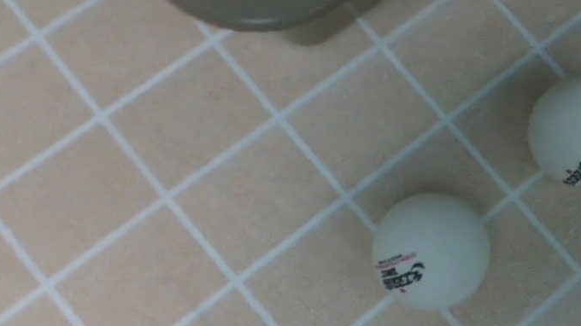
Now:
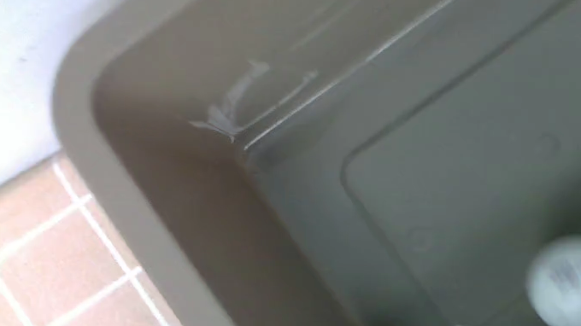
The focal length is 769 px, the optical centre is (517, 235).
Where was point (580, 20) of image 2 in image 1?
out of view
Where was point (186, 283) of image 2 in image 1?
out of view
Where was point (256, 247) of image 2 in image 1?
out of view
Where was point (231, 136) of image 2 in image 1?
out of view
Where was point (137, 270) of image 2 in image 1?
out of view
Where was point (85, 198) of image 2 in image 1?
out of view
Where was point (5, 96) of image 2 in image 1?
out of view
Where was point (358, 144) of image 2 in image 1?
out of view
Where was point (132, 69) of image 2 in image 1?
out of view
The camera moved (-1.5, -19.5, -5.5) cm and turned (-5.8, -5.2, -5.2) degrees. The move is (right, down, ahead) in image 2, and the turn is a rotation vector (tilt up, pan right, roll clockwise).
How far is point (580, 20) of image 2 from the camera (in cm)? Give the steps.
In image 1: out of view, so can't triangulate
Estimated depth ≈ 36.4 cm
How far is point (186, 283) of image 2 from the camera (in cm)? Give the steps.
In image 1: out of view, so can't triangulate
Estimated depth ≈ 25.6 cm
